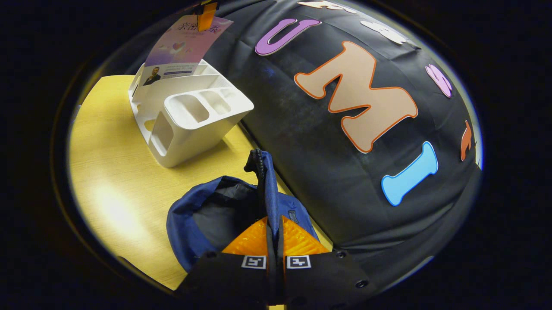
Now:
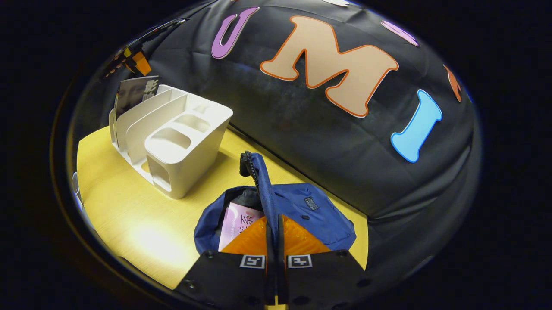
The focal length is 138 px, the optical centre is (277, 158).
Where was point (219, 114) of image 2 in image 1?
[240, 104]
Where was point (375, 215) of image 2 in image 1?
[342, 244]
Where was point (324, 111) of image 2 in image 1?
[333, 136]
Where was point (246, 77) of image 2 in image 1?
[276, 81]
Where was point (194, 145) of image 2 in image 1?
[208, 122]
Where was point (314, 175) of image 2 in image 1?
[299, 192]
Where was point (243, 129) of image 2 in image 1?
[250, 128]
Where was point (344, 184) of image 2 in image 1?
[323, 209]
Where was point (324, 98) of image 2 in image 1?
[337, 124]
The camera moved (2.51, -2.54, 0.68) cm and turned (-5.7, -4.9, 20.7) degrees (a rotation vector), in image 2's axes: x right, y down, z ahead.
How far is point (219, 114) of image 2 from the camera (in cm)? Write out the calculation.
Same point in image 1: (240, 104)
Lens distortion: too large to triangulate
Depth ≈ 33.7 cm
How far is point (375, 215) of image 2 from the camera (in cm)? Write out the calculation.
Same point in image 1: (342, 244)
Lens distortion: too large to triangulate
Depth ≈ 53.9 cm
